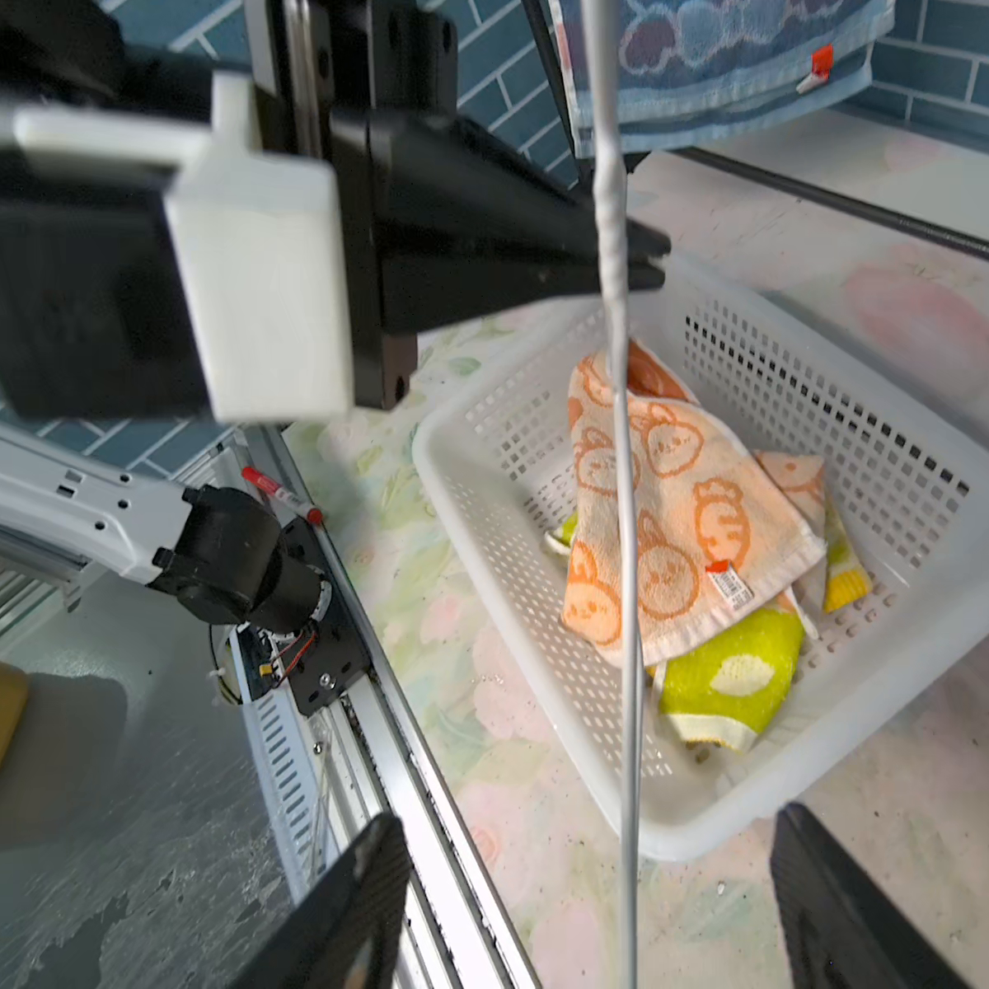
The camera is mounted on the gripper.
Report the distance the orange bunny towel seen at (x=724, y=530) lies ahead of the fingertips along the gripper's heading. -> approx. 25cm
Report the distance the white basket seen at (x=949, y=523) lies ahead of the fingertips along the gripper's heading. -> approx. 22cm
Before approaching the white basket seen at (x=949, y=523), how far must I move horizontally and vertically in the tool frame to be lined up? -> right by 21cm, down by 6cm
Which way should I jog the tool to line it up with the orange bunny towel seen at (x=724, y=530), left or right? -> right
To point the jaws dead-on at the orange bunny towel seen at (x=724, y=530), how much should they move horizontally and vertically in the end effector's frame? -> right by 9cm, down by 8cm
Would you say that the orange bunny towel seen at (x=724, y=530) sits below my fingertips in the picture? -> no
